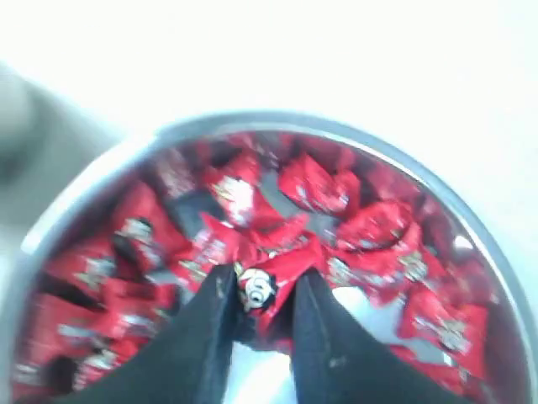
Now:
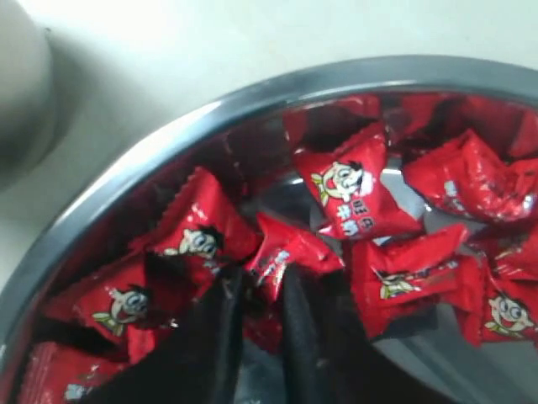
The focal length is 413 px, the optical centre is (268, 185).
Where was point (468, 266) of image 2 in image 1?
[314, 240]
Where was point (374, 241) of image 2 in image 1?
[256, 227]
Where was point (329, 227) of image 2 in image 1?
[227, 219]
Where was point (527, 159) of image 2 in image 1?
[344, 175]
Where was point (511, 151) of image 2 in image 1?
[336, 170]
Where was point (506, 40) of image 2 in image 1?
[342, 103]
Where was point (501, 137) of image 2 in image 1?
[328, 162]
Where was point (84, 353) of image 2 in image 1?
[68, 302]
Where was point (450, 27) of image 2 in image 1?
[308, 94]
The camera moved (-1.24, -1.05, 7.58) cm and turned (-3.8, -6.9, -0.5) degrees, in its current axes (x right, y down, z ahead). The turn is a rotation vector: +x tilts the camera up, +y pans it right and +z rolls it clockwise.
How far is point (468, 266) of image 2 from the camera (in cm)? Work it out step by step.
Same point in image 1: (314, 240)
Lens distortion: small
With the camera's turn undone = (314, 240) rotated by (3.8, 6.9, 0.5) degrees = (364, 214)
Parallax in x = 364 − 468 = -104 px
Pixels from centre = 364 − 268 = 96 px
Depth = (focal length × move right − pixels from centre × move ahead) ÷ parallax = (413 × (-1.24) − 96 × 7.58) ÷ (-104) = (-512.12 − 727.68) ÷ (-104) = -1239.8 ÷ (-104) = 11.9 cm
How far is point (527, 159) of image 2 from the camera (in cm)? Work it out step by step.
Same point in image 1: (344, 175)
Lens distortion: small
With the camera's turn undone = (344, 175) rotated by (3.8, 6.9, 0.5) degrees = (397, 148)
Parallax in x = 397 − 527 = -130 px
Pixels from centre = 397 − 268 = 129 px
Depth = (focal length × move right − pixels from centre × move ahead) ÷ parallax = (413 × (-1.24) − 129 × 7.58) ÷ (-130) = (-512.12 − 977.82) ÷ (-130) = -1489.94 ÷ (-130) = 11.5 cm
